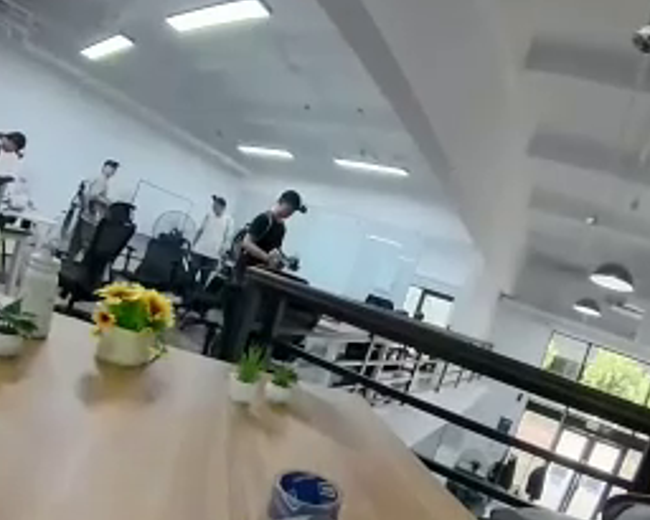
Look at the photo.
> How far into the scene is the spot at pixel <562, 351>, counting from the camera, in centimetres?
Approximately 499.3 centimetres
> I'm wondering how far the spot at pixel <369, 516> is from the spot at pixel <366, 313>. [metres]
Approximately 0.832 metres
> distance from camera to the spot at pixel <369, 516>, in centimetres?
Approximately 45.6 centimetres
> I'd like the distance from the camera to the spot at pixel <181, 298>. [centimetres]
Approximately 464.8 centimetres
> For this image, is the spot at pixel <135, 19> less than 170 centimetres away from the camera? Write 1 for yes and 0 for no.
0
